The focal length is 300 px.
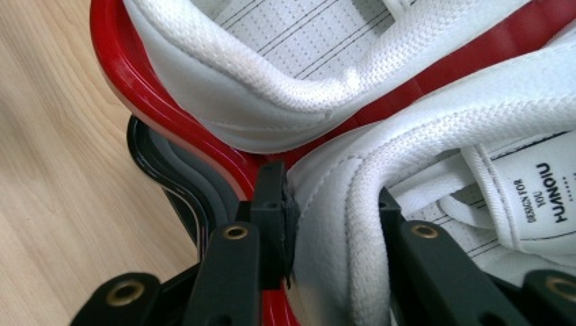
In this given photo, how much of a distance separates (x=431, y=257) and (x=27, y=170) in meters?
0.471

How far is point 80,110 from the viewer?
1.326 feet

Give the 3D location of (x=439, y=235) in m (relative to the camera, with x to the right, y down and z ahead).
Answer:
(0.036, 0.017, 0.069)

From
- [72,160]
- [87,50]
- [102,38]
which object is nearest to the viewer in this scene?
[102,38]

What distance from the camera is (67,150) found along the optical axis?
389 mm

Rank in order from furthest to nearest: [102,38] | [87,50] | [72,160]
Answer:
[87,50]
[72,160]
[102,38]

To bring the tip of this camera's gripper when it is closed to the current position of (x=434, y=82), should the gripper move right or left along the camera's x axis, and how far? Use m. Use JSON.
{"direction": "right", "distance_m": 0.066}

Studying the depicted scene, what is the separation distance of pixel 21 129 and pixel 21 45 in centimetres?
11.6

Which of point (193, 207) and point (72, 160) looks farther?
point (72, 160)

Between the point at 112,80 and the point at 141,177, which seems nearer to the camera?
the point at 112,80

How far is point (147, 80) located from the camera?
14.0 centimetres

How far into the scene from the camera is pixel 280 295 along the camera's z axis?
14.4cm

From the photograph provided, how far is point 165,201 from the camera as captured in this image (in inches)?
16.72

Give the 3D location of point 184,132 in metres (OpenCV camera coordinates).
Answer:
(-0.052, -0.015, 0.147)

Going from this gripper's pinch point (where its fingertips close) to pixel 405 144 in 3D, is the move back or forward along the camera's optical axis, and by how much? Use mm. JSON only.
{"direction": "back", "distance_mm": 29}

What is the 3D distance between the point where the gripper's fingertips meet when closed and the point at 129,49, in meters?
0.107

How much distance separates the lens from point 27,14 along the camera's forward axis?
401mm

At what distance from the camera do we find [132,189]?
1.349 feet

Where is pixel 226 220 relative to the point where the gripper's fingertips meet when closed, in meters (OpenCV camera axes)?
(-0.081, 0.061, 0.235)

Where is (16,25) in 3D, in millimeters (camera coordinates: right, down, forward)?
(-362, -185, 394)

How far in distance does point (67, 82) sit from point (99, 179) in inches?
5.66

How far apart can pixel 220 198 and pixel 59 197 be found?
0.216 meters

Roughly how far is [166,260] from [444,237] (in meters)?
0.417

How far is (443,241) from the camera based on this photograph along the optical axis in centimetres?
6.7

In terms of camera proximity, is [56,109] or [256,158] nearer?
[256,158]

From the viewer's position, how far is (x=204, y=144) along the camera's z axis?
14.9cm

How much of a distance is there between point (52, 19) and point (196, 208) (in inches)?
13.64
